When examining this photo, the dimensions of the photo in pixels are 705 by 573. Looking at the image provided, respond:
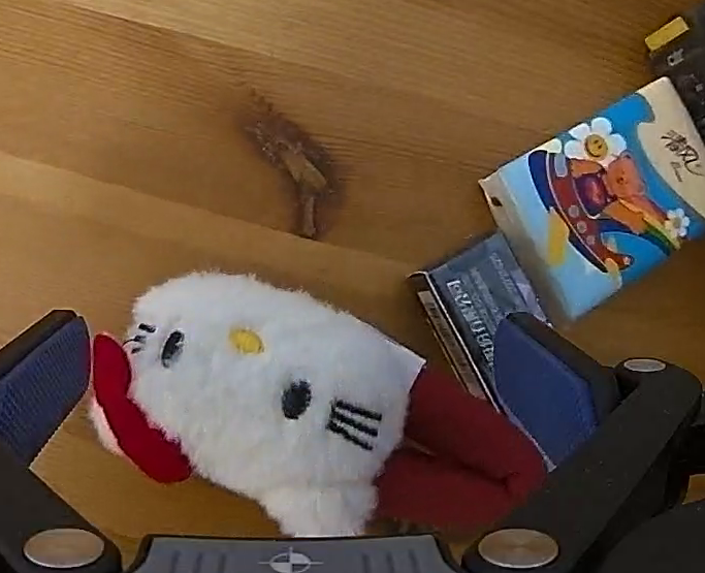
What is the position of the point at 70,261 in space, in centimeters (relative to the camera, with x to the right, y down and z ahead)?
(-8.2, -0.5, 17.4)

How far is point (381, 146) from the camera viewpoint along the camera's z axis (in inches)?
7.29

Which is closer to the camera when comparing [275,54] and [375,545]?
[375,545]

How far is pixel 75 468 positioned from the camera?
7.02 inches

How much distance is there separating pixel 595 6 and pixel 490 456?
153 mm

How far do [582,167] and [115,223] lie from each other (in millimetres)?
143

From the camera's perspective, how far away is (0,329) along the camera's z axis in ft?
0.560

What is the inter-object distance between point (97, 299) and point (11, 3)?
9.8 centimetres

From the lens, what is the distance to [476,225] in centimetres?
19.4

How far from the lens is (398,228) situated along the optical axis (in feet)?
0.618

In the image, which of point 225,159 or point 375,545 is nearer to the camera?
point 375,545

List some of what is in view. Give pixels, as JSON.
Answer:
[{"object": "white plush", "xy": [264, 394]}]

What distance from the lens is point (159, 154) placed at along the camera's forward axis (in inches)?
6.91

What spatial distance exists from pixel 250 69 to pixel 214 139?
24 mm

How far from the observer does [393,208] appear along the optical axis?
18.8 centimetres

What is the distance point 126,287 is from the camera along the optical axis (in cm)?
17.6

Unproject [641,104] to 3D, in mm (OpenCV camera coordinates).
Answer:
(98, -56, 191)
